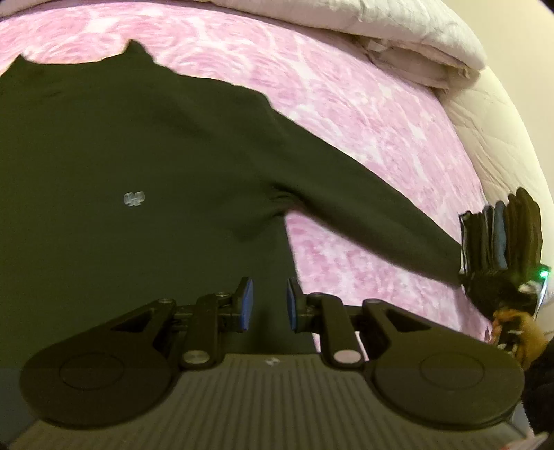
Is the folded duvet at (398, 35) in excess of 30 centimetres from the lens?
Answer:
Yes.
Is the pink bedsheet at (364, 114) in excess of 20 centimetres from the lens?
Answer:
Yes.
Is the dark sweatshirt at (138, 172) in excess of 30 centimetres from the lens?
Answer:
No.
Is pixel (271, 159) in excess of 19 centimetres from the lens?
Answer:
Yes.
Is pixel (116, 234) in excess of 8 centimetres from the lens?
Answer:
Yes.
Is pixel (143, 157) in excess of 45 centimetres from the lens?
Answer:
No.
